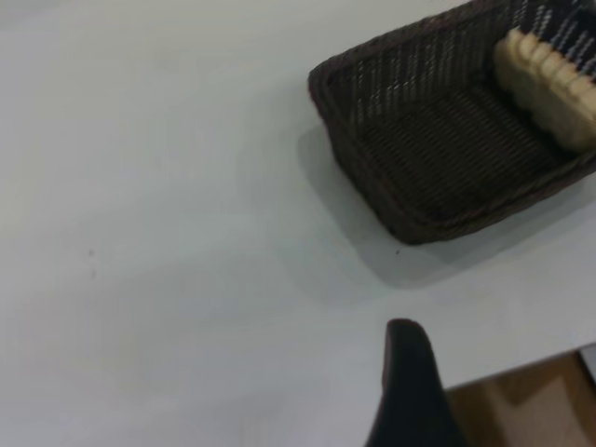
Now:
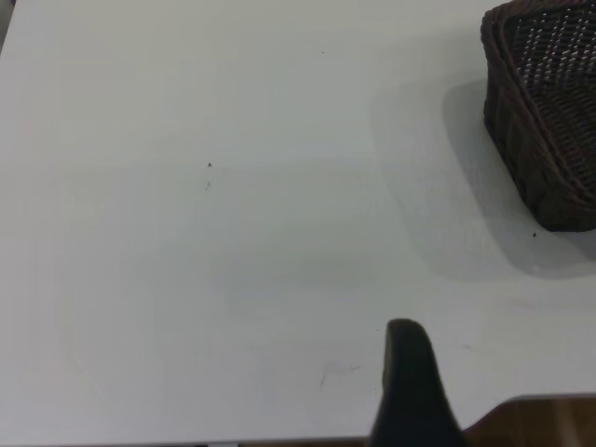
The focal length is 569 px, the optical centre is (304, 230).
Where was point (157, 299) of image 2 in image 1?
[66, 400]
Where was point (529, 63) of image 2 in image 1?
[360, 104]
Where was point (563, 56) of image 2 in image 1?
[388, 91]
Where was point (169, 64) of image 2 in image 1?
[30, 163]
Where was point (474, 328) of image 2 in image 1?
[364, 349]
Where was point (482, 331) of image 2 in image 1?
[371, 350]
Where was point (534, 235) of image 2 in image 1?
[397, 252]
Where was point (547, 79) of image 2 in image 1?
[379, 113]
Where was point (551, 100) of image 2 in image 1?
[387, 129]
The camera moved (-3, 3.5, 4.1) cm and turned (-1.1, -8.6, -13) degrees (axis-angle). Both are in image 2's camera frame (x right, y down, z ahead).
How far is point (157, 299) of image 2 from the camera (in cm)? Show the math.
Match in image 1: (66, 400)
Lens distortion: small
Corrected for the turn = (66, 400) rotated by (1.1, 8.6, 13) degrees = (133, 334)
Disparity in y = 334 - 299 = 35 px
Pixels from centre = 334 - 230 = 104 px
Depth = (focal length × move down - pixels from centre × move ahead) / disparity = (569 × 3.5 - 104 × 4.1) / 35 = (1991.5 - 426.4) / 35 = 1565.1 / 35 = 44.7 cm
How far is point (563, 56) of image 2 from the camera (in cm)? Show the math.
Match in image 1: (388, 91)
Lens distortion: small
Corrected for the turn = (388, 91) rotated by (1.1, 8.6, 13) degrees = (510, 107)
Disparity in x = 510 - 563 = -53 px
Pixels from centre = 510 - 304 = 206 px
Depth = (focal length × move right - pixels from centre × move ahead) / disparity = (569 × (-3) - 206 × 4.1) / (-53) = (-1707 - 844.6) / (-53) = -2551.6 / (-53) = 48.1 cm
